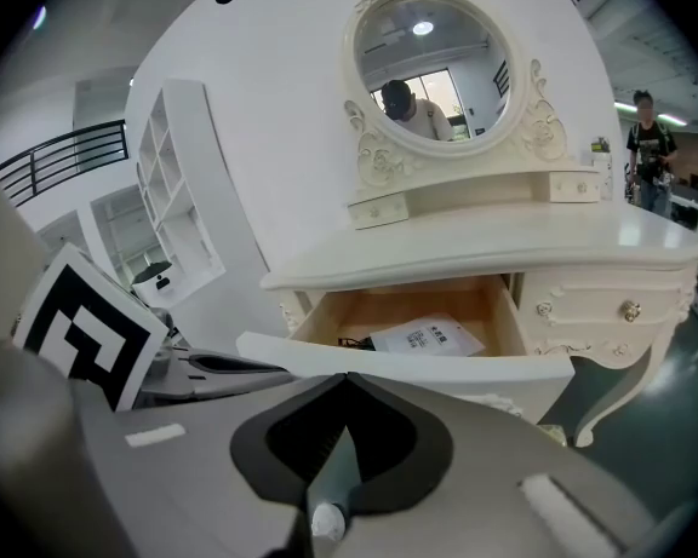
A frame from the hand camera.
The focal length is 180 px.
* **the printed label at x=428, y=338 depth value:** 27.0 cm
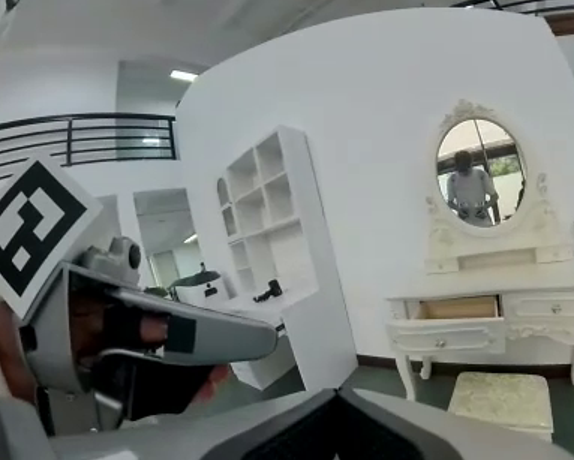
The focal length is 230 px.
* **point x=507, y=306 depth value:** 53.7 cm
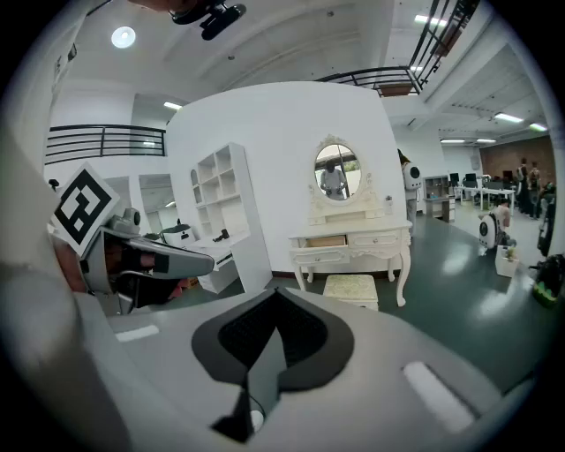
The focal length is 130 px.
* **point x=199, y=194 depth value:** 181.0 cm
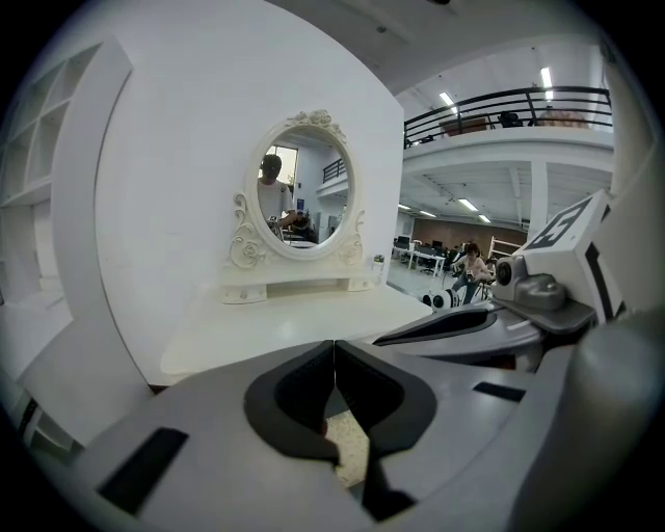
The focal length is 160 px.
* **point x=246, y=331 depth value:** 40.1 cm
